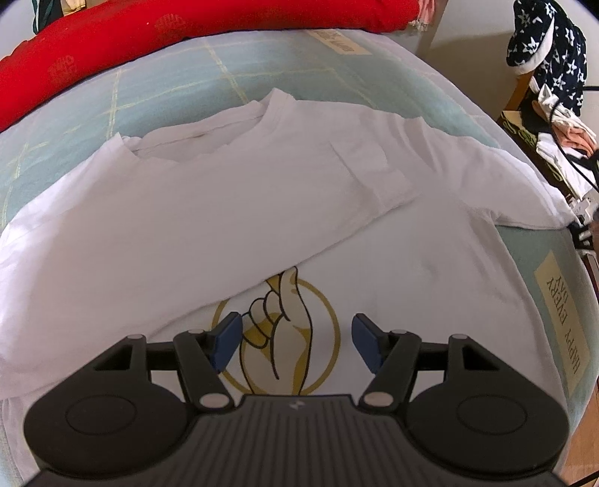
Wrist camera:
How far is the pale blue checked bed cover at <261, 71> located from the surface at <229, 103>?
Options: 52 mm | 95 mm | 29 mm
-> 95 mm
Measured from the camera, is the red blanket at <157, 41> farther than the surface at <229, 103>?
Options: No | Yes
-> Yes
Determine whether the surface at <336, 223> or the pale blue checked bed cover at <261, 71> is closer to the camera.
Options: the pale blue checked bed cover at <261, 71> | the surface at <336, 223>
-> the surface at <336, 223>
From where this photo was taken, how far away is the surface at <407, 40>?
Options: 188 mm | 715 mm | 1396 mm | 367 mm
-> 1396 mm
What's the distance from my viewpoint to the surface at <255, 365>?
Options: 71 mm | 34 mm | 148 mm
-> 148 mm
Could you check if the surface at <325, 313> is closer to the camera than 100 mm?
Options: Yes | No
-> No
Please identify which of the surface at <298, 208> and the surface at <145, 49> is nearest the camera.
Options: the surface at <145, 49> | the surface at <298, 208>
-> the surface at <298, 208>
